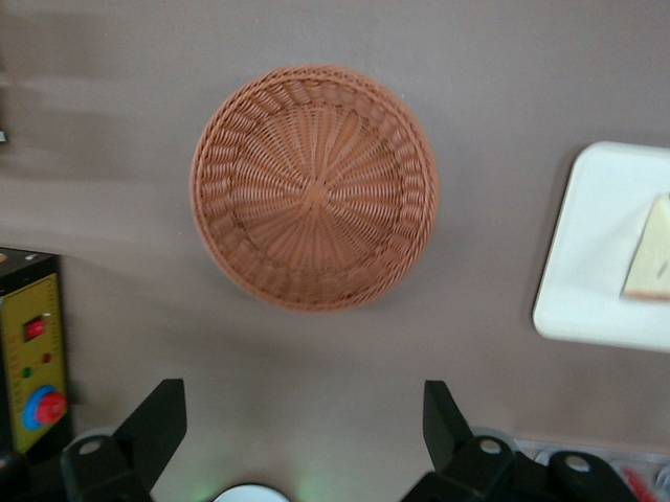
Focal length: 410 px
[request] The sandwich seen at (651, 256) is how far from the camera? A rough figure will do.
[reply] 0.54 m
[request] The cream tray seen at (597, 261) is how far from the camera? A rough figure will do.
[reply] 0.55 m
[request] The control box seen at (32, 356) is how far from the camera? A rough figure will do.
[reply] 0.54 m
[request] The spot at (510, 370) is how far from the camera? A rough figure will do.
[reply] 0.60 m
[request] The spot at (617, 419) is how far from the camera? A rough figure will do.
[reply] 0.62 m
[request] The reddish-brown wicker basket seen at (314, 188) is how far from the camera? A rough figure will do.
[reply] 0.52 m
